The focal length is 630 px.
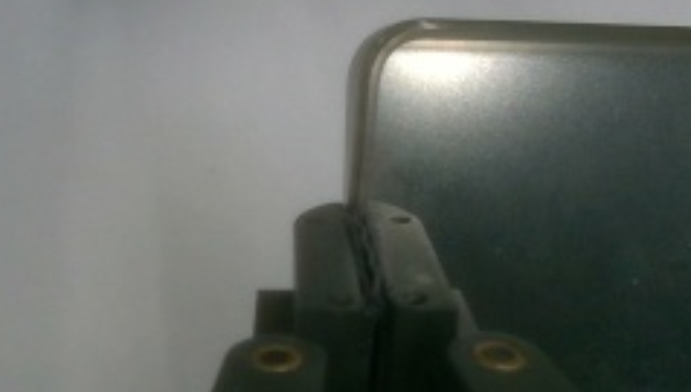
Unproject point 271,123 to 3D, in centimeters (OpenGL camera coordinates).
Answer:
(-2.6, 2.5, -22.1)

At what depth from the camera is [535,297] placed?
10.6 centimetres

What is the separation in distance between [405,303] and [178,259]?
0.13 meters

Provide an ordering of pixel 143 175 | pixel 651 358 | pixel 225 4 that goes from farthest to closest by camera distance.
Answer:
1. pixel 225 4
2. pixel 143 175
3. pixel 651 358

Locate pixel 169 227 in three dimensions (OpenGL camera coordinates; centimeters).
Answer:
(-5.5, -1.0, -19.3)

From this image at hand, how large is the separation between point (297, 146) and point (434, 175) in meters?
0.13

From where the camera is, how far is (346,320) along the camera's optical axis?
0.07 meters

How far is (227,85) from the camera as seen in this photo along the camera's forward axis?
22.5cm

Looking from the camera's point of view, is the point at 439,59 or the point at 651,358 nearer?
the point at 439,59

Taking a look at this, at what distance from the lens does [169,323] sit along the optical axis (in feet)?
0.58

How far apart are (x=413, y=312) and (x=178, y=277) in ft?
0.41

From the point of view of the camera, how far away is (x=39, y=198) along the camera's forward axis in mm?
188

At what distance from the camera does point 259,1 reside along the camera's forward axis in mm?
249

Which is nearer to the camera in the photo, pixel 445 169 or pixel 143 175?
pixel 445 169

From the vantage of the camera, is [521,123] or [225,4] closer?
[521,123]

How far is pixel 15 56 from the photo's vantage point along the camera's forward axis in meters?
0.21

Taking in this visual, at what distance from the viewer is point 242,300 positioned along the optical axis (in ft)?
0.61

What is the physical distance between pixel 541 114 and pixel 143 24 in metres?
0.18

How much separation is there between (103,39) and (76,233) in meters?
0.08

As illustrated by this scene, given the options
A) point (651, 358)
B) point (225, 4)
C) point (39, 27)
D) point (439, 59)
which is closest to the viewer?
point (439, 59)

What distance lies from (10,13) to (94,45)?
0.03 m

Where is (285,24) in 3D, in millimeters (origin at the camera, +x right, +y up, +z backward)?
(-24, 66, -246)

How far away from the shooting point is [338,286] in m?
0.08
